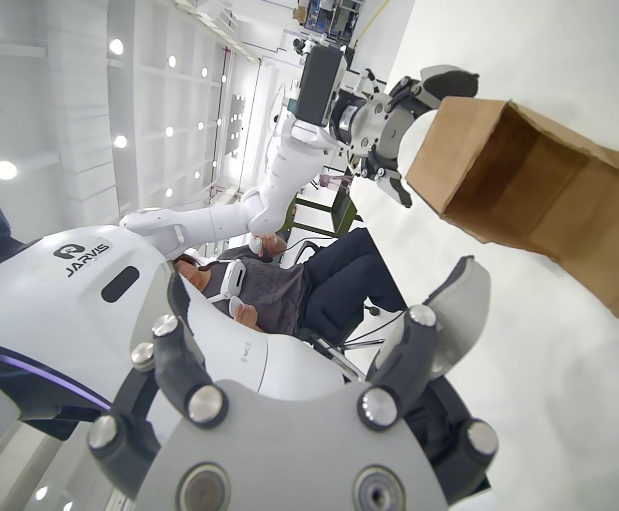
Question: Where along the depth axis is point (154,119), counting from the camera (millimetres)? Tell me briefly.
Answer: The range from the camera to point (154,119) is 4659 mm.

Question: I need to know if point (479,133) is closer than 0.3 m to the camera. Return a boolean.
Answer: True

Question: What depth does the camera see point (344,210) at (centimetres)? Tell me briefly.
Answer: Point (344,210) lies at roughly 110.0 cm from the camera.

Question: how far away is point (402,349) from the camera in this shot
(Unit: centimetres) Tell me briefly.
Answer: The distance from the camera to point (402,349) is 6.9 cm.

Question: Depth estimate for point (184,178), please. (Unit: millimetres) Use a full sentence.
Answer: Seen from the camera, point (184,178) lies at a depth of 6043 mm.

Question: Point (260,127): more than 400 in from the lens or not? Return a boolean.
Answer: False

